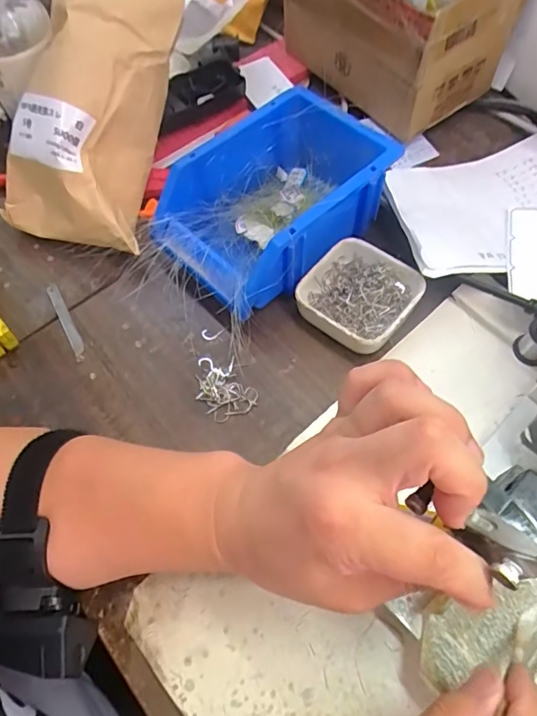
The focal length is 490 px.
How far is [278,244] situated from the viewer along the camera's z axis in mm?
351

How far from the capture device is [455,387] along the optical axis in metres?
0.373

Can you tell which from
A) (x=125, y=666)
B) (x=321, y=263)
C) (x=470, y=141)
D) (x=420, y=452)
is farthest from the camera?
(x=470, y=141)

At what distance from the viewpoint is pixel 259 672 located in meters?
0.295

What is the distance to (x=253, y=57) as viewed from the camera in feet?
1.820

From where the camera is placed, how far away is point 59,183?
1.298 ft

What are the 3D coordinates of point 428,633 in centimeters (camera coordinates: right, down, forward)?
(9.0, 15.6, 27.9)

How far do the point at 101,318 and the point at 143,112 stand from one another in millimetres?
181

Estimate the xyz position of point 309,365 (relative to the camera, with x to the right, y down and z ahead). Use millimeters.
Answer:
(33, 6, 392)

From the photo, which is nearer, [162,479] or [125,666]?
[162,479]

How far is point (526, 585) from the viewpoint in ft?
0.953

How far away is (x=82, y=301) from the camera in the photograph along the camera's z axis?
43.1 centimetres

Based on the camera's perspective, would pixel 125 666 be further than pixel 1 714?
Yes

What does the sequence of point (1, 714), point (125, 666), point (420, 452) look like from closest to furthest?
point (420, 452) → point (1, 714) → point (125, 666)

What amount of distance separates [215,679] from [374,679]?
94 millimetres

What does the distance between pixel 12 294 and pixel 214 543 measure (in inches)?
12.19

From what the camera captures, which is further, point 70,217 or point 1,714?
point 70,217

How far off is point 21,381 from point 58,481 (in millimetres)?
145

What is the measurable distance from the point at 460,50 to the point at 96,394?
42.4 cm

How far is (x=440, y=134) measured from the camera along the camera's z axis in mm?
504

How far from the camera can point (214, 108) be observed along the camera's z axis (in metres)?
0.499

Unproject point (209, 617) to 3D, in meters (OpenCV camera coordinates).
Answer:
(-0.037, 0.162, 0.309)

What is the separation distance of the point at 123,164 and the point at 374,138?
21.6 cm
